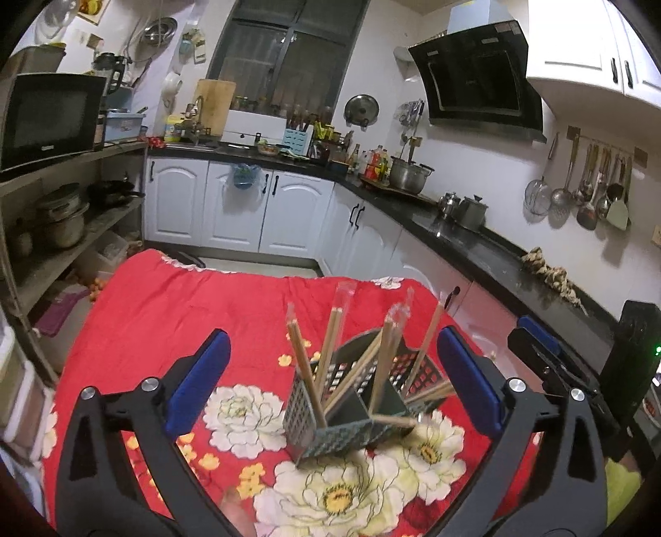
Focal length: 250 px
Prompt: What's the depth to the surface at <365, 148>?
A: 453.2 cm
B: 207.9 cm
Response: B: 207.9 cm

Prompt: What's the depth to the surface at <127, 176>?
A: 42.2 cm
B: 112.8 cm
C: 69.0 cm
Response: B: 112.8 cm

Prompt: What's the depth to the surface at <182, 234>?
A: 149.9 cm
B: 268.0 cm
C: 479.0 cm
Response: A: 149.9 cm

